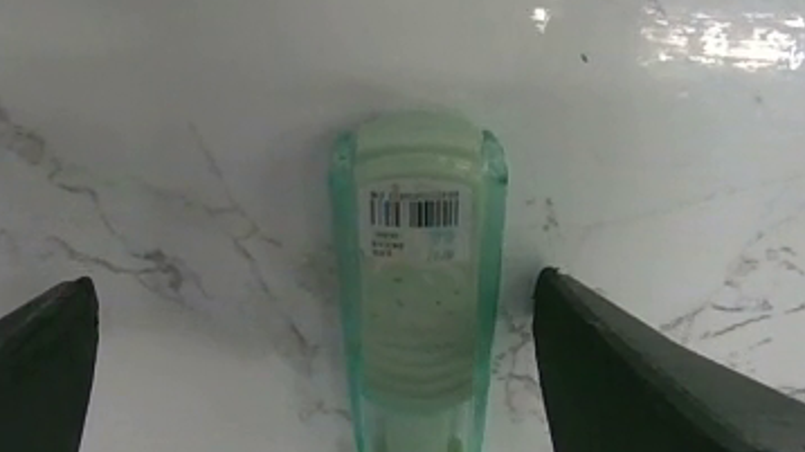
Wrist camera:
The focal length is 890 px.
The lateral offset of the mint-green capsule from the gripper fingertips is 1.7 cm to the right.
